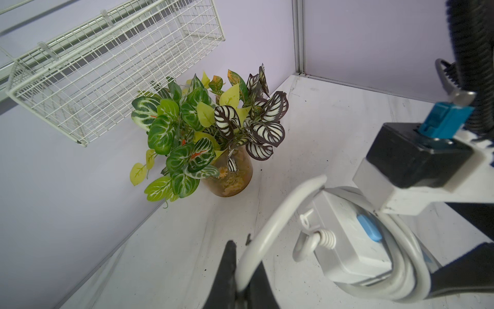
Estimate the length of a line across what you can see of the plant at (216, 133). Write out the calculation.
True size ~ 20.0 cm
Edge pixels: (147, 142), (281, 125)
Apparent size = sqrt((281 - 147)**2 + (142 - 125)**2) = 135 px
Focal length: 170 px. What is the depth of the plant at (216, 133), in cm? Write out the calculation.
Depth = focal length * true size / apparent size = 170 * 20.0 / 135 = 25.2 cm
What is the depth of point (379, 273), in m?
0.124
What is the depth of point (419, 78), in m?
0.511
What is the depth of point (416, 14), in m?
0.435
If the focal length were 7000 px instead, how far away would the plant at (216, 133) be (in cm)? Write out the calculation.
Depth = focal length * true size / apparent size = 7000 * 20.0 / 135 = 1037.0 cm
